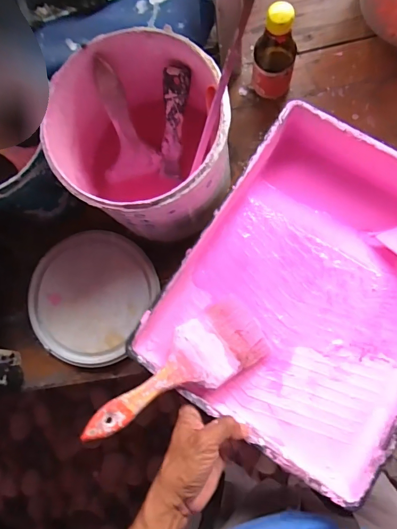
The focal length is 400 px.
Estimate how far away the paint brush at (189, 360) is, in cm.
40.0
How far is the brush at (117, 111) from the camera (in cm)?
44.3
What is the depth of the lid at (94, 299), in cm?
53.3
